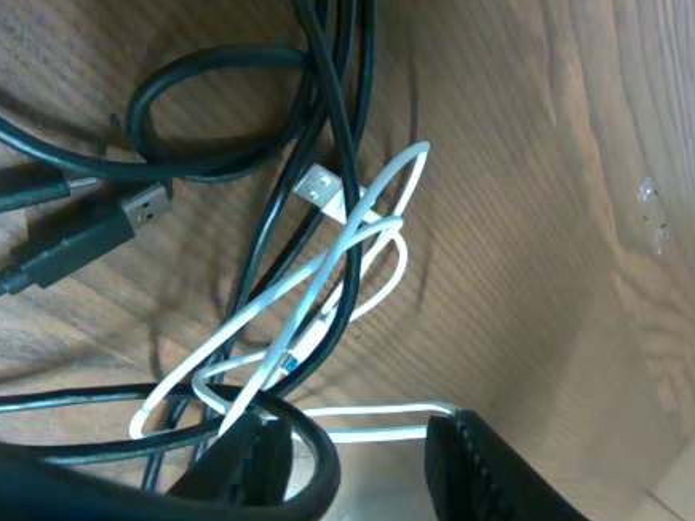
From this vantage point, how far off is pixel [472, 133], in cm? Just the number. 20.8
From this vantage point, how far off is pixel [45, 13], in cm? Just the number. 11.9
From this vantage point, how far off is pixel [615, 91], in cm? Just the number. 25.0
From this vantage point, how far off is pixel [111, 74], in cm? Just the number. 13.1
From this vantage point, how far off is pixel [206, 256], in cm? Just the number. 16.8
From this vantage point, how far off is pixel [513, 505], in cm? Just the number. 6.6
